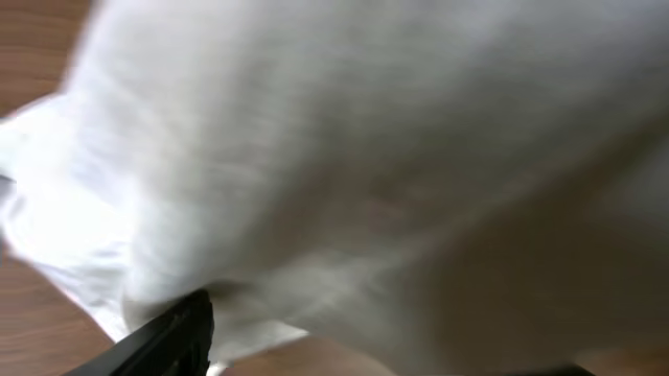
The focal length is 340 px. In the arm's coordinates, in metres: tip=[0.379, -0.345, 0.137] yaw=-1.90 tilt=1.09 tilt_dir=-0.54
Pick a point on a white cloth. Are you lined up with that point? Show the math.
White cloth: pixel (425, 241)
Going straight down, the gripper lands at: (241, 365)
Gap right in the image: about 0.036 m
Gap up in the image: about 0.027 m
Image right, in the arm's axes = (cos(yaw), sin(yaw)) = (cos(-1.90), sin(-1.90)) = (-0.323, -0.946)
Image up, in the arm's axes = (-sin(yaw), cos(yaw)) = (0.946, -0.323)
Move = gap right * image right + gap up * image up = 0.036 * (-0.323, -0.946) + 0.027 * (0.946, -0.323) = (0.014, -0.043) m
Goal = tip + move = (0.379, -0.345) + (0.014, -0.043) = (0.393, -0.388) m
Length of the move = sqrt(0.014^2 + (-0.043)^2) = 0.045 m
Lined up (within 0.02 m)? 0.045 >= 0.02, so no
